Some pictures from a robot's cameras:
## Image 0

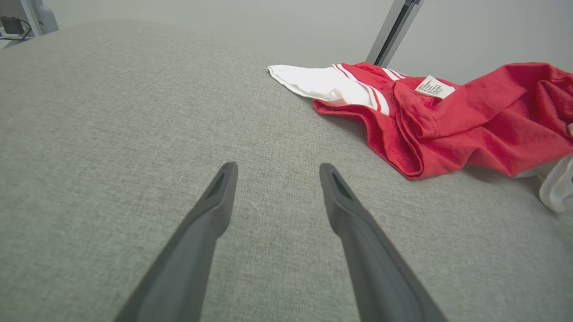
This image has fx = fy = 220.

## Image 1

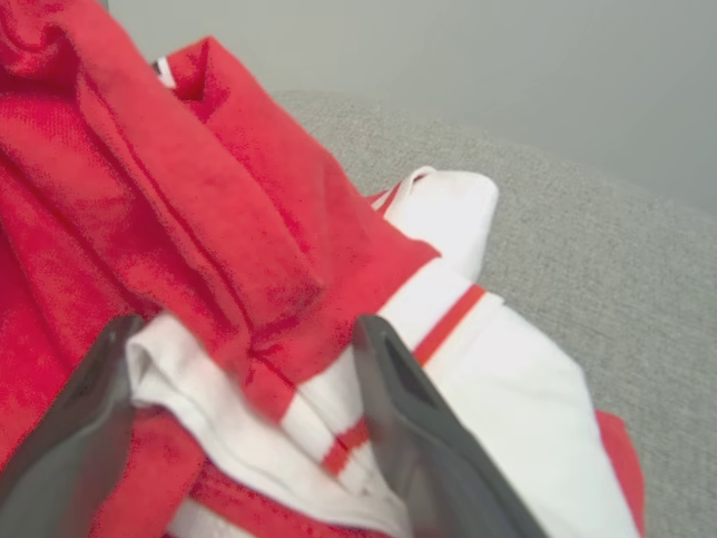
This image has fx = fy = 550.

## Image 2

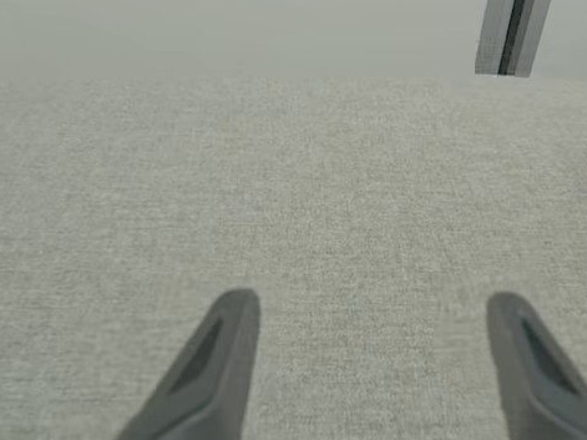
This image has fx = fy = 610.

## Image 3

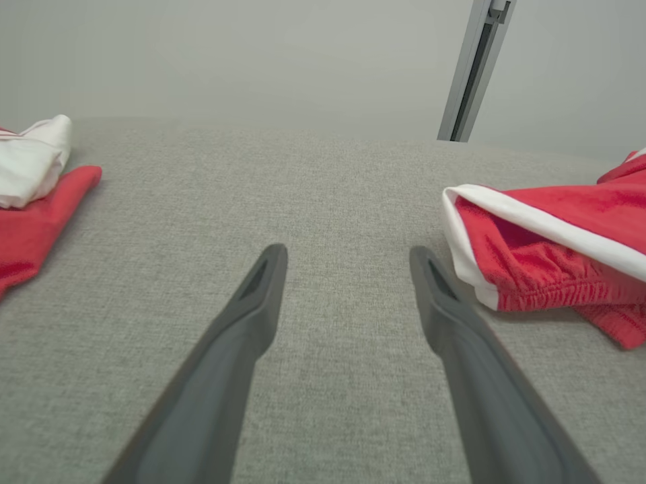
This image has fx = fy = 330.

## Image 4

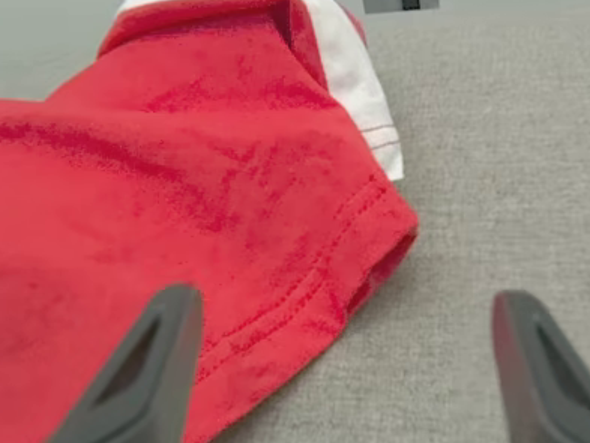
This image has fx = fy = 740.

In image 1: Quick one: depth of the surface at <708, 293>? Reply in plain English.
Depth: 23.5 cm.
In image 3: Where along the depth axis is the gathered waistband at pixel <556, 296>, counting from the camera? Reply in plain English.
I'd estimate 15.0 cm.
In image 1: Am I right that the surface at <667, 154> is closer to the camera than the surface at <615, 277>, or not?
no
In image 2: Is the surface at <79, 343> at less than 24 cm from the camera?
yes
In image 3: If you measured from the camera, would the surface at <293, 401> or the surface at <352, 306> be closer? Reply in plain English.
The surface at <293, 401> is closer to the camera.
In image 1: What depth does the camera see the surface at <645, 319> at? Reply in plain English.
I'd say 21.4 cm.
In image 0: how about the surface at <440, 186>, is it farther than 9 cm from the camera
yes
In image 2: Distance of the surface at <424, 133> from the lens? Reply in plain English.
Roughly 29.8 cm.
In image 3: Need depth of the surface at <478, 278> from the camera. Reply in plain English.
16.1 cm, roughly.
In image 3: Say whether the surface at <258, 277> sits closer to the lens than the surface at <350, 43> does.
yes
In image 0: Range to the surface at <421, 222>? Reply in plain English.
Its depth is about 15.8 cm.
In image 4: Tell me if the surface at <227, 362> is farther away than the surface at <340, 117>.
no
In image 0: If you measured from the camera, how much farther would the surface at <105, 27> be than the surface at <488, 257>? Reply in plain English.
Estimated 12.7 cm.
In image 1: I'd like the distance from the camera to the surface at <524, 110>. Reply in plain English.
That's 54.8 cm.
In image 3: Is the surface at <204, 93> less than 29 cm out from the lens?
no
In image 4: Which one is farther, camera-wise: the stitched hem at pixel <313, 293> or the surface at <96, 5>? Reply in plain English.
The surface at <96, 5> is the more distant one.
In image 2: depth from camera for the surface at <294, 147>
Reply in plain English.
It's roughly 28.6 cm from the lens.
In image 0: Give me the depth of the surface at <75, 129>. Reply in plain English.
The camera is 15.2 cm from the surface at <75, 129>.
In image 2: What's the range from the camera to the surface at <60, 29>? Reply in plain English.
About 67.8 cm from the camera.
